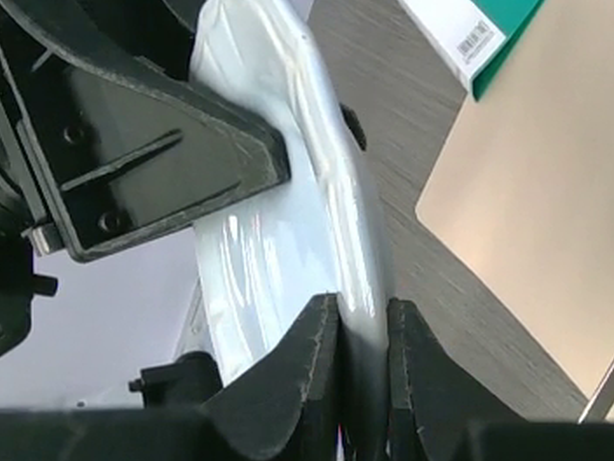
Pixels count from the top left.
Judging from the image, how far is the surface at (x=541, y=205) from the surface at (x=231, y=243)? In centimetres, please. Tell me briefly.
That's roughly 25.6 cm.
the depth at the surface at (x=231, y=243)? In centimetres, please. Tell me briefly.
It's about 19.6 cm away.
depth from camera for the surface at (x=7, y=268)
In centimetres, please. Tell me briefly.
32.0 cm, roughly.
how far away is the surface at (x=545, y=395) from the camera in this shot
In centimetres, please. Tell me briefly.
38.0 cm or so.
What's farther from the viewpoint: the surface at (x=541, y=205) or the surface at (x=166, y=224)? Tell me briefly.
It would be the surface at (x=541, y=205).
I'd like the distance from the camera to the surface at (x=368, y=131). In centimetres, please. Tell me briefly.
Depth: 57.8 cm.
Estimate how far from the lens the surface at (x=185, y=402) is. In centimetres, please. Tell me briefly.
It's about 51.2 cm away.
